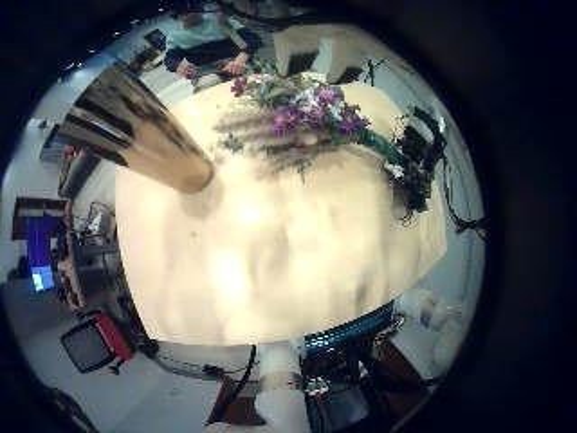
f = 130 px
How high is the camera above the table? 26.8 centimeters
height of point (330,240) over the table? 0.0 centimeters
